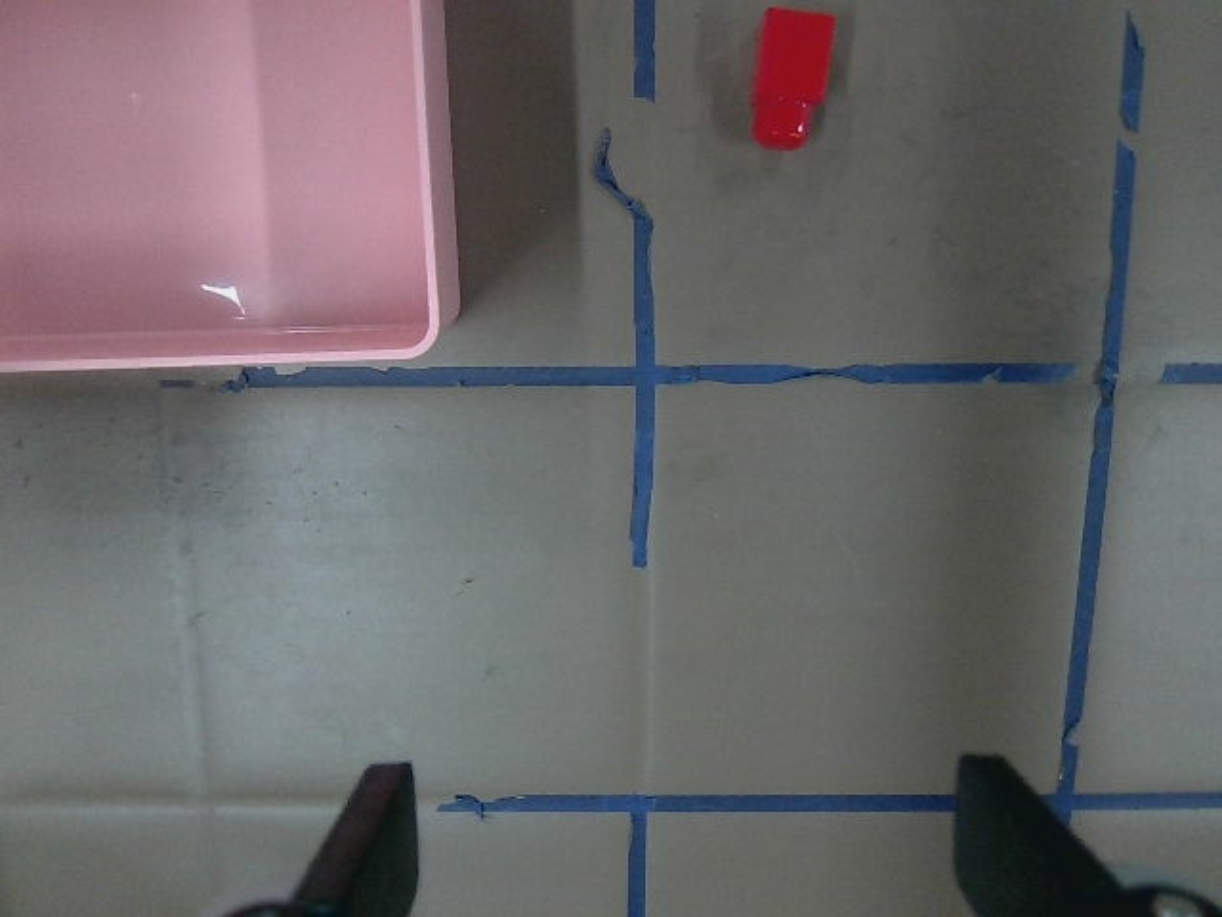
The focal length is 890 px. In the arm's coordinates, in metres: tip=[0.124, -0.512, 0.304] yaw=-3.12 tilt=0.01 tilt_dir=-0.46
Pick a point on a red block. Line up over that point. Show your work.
Red block: at (791, 73)
Going straight down, the gripper lands at: (642, 504)
Error right in the image ≈ 0.070 m
Error up in the image ≈ 0.203 m
Image right, in the arm's axes = (cos(yaw), sin(yaw)) = (cos(-3.12), sin(-3.12)) = (-1.000, -0.022)
Image up, in the arm's axes = (-sin(yaw), cos(yaw)) = (0.022, -1.000)
Move = error right × image right + error up × image up = 0.070 × (-1.000, -0.022) + 0.203 × (0.022, -1.000) = (-0.066, -0.205) m
New position = tip + move = (0.124, -0.512) + (-0.066, -0.205) = (0.058, -0.717) m
Length of the move = √((-0.066)² + (-0.205)²) = 0.215 m
Lined up already (within 0.02 m)? 0.215 ≥ 0.02, so no
